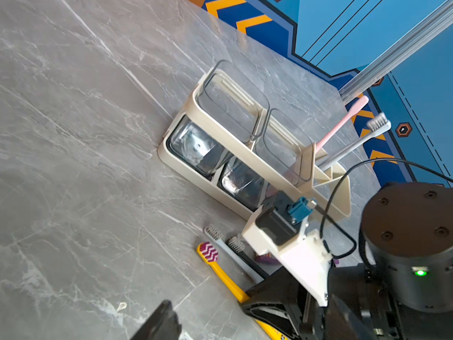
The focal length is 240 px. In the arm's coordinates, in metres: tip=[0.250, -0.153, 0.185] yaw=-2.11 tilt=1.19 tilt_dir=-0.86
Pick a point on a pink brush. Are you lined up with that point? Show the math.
Pink brush: pixel (344, 120)
Where the gripper would land if it went straight down: (127, 337)
Error right in the image ≈ 0.150 m
Error up in the image ≈ 0.209 m
Image right, in the arm's axes = (cos(yaw), sin(yaw)) = (cos(-2.11), sin(-2.11)) = (-0.513, -0.858)
Image up, in the arm's axes = (-sin(yaw), cos(yaw)) = (0.858, -0.513)
Move = error right * image right + error up * image up = 0.150 * (-0.513, -0.858) + 0.209 * (0.858, -0.513) = (0.102, -0.236) m
Goal = tip + move = (0.250, -0.153) + (0.102, -0.236) = (0.352, -0.389) m
Distance to move = sqrt(0.102^2 + (-0.236)^2) = 0.257 m
Lined up (within 0.02 m)? 0.257 >= 0.02, so no
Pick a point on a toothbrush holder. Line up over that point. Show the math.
Toothbrush holder: pixel (172, 158)
Where the gripper would land if it went straight down: (127, 337)
Error right in the image ≈ -0.001 m
Error up in the image ≈ 0.169 m
Image right, in the arm's axes = (cos(yaw), sin(yaw)) = (cos(-2.11), sin(-2.11)) = (-0.513, -0.858)
Image up, in the arm's axes = (-sin(yaw), cos(yaw)) = (0.858, -0.513)
Move = error right * image right + error up * image up = -0.001 * (-0.513, -0.858) + 0.169 * (0.858, -0.513) = (0.146, -0.086) m
Goal = tip + move = (0.250, -0.153) + (0.146, -0.086) = (0.396, -0.239) m
Distance to move = sqrt(0.146^2 + (-0.086)^2) = 0.169 m
Lined up to begin with (within 0.02 m)? 0.169 >= 0.02, so no
